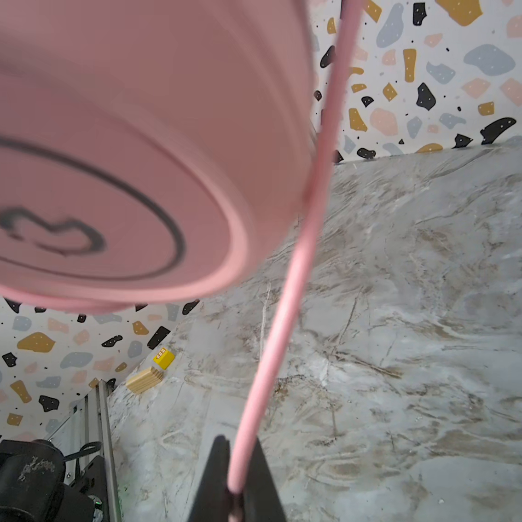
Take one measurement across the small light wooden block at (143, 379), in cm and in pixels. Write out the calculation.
True span ≈ 6.7 cm
Opposite edges: (129, 388), (161, 370)
Apparent span = √((161 - 129)² + (388 - 370)²) = 37 px
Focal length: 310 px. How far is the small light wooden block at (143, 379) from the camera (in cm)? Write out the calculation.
Depth = focal length · true span / apparent span = 310 · 6.7 / 37 = 56.1 cm
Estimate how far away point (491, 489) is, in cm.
21.4
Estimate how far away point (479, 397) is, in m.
0.254
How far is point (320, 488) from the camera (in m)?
0.277
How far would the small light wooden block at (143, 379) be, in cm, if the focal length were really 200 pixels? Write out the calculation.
Depth = focal length · true span / apparent span = 200 · 6.7 / 37 = 36.2 cm
